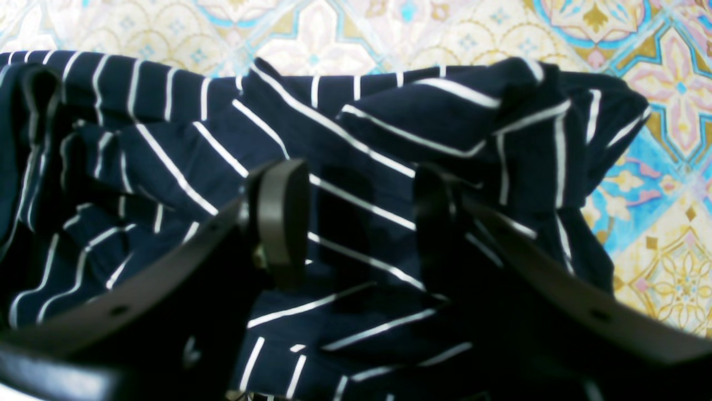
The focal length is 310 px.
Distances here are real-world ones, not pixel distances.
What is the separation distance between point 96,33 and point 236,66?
4.36 inches

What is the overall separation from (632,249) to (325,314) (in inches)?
7.50

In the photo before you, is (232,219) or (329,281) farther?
(329,281)

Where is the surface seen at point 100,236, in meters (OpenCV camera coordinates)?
(-0.142, 0.020, 0.167)

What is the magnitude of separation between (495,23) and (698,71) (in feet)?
0.448

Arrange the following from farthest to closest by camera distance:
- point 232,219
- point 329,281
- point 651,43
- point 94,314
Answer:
point 651,43 > point 329,281 > point 232,219 > point 94,314

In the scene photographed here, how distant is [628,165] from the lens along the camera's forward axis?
19.1 cm

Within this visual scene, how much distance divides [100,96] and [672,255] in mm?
358

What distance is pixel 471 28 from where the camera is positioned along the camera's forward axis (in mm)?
205

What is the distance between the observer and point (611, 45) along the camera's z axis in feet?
0.656

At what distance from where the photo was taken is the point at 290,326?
0.479 ft

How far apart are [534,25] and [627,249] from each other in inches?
6.13

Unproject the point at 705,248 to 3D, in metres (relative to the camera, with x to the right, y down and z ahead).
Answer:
(0.214, 0.029, 0.183)

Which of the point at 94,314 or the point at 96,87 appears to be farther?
the point at 96,87

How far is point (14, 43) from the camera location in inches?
8.80

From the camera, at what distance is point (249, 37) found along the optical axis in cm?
21.4

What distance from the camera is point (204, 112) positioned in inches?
6.42

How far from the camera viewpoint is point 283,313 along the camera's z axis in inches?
5.77

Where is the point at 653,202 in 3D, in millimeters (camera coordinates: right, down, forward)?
(185, 1, 188)

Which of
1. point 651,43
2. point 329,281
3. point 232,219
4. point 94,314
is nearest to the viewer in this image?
point 94,314

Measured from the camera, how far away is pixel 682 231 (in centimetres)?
18.5

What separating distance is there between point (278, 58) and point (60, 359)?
0.685 ft

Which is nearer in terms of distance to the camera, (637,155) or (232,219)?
(232,219)
